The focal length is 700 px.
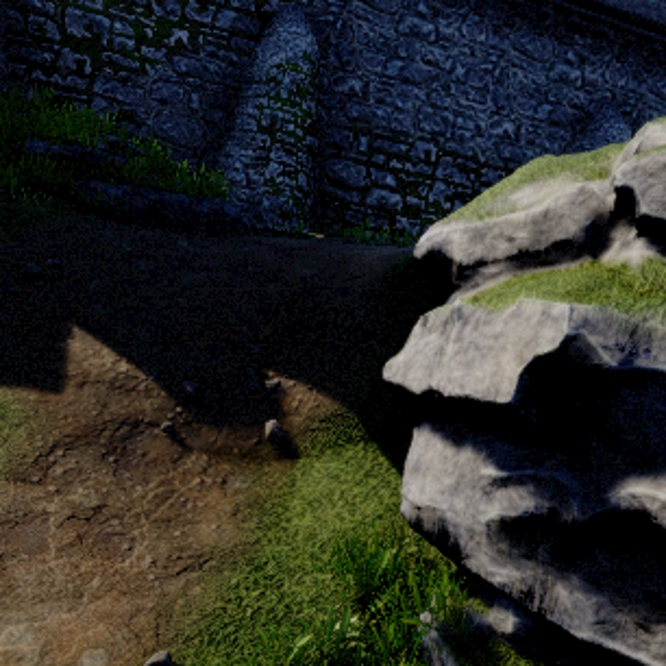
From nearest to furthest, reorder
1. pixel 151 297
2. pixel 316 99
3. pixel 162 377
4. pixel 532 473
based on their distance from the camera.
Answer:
1. pixel 532 473
2. pixel 162 377
3. pixel 151 297
4. pixel 316 99

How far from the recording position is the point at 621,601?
5002 mm

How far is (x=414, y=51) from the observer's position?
69.8ft

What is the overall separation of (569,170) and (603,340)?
2368 millimetres

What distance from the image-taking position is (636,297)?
5043 millimetres

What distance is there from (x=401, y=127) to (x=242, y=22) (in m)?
5.24

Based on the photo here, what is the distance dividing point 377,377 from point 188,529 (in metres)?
3.65

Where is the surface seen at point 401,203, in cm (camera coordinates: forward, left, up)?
(2179, -222, 392)

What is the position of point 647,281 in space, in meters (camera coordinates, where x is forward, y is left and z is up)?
(5.37, -2.52, 0.40)

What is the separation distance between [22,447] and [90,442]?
74cm

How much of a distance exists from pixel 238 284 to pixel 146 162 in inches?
211

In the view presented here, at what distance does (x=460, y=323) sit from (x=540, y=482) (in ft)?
4.79

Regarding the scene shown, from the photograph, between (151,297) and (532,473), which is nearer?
(532,473)

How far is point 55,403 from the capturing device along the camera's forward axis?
30.6 ft

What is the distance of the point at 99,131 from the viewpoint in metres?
16.4

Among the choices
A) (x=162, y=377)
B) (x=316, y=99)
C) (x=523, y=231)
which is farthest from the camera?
(x=316, y=99)

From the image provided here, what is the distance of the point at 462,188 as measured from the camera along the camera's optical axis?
22.0 m

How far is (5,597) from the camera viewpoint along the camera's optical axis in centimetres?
661

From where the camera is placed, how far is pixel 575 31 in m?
22.0

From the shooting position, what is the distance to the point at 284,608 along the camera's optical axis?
728 centimetres

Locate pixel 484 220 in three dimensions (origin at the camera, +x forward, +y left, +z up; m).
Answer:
(6.91, -1.53, 1.09)

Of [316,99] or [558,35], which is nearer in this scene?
[316,99]

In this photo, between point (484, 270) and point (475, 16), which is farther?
point (475, 16)
